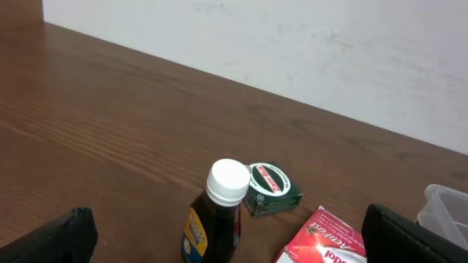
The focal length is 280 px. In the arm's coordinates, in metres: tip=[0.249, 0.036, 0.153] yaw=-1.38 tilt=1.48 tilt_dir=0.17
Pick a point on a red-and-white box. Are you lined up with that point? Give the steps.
Red-and-white box: pixel (323, 253)
Where the gripper would land, going straight down: below the image
Error right in the image ≈ 0.131 m
Error up in the image ≈ 0.091 m
Image right, in the arm's axes = (cos(yaw), sin(yaw)) = (cos(-1.38), sin(-1.38)) = (0.190, -0.982)
Image up, in the arm's axes = (-sin(yaw), cos(yaw)) = (0.982, 0.190)
Move = error right × image right + error up × image up = 0.131 × (0.190, -0.982) + 0.091 × (0.982, 0.190) = (0.114, -0.111) m
Goal = tip + move = (0.249, 0.036) + (0.114, -0.111) = (0.363, -0.075) m
Distance to move = √(0.114² + (-0.111)²) = 0.159 m
Lined up (within 0.02 m)? 0.159 ≥ 0.02, so no
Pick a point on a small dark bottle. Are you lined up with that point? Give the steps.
Small dark bottle: pixel (212, 228)
Where the gripper would land, going straight down: below the image
Error right in the image ≈ 0.019 m
Error up in the image ≈ 0.072 m
Image right, in the arm's axes = (cos(yaw), sin(yaw)) = (cos(-1.38), sin(-1.38)) = (0.190, -0.982)
Image up, in the arm's axes = (-sin(yaw), cos(yaw)) = (0.982, 0.190)
Move = error right × image right + error up × image up = 0.019 × (0.190, -0.982) + 0.072 × (0.982, 0.190) = (0.074, -0.005) m
Goal = tip + move = (0.249, 0.036) + (0.074, -0.005) = (0.323, 0.031) m
Distance to move = √(0.074² + (-0.005)²) = 0.074 m
Lined up (within 0.02 m)? 0.074 ≥ 0.02, so no
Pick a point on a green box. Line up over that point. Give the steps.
Green box: pixel (273, 196)
Where the gripper would land, going straight down: below the image
Error right in the image ≈ 0.096 m
Error up in the image ≈ 0.161 m
Image right, in the arm's axes = (cos(yaw), sin(yaw)) = (cos(-1.38), sin(-1.38)) = (0.190, -0.982)
Image up, in the arm's axes = (-sin(yaw), cos(yaw)) = (0.982, 0.190)
Move = error right × image right + error up × image up = 0.096 × (0.190, -0.982) + 0.161 × (0.982, 0.190) = (0.176, -0.064) m
Goal = tip + move = (0.249, 0.036) + (0.176, -0.064) = (0.425, -0.028) m
Distance to move = √(0.176² + (-0.064)²) = 0.187 m
Already lined up (within 0.02 m)? 0.187 ≥ 0.02, so no
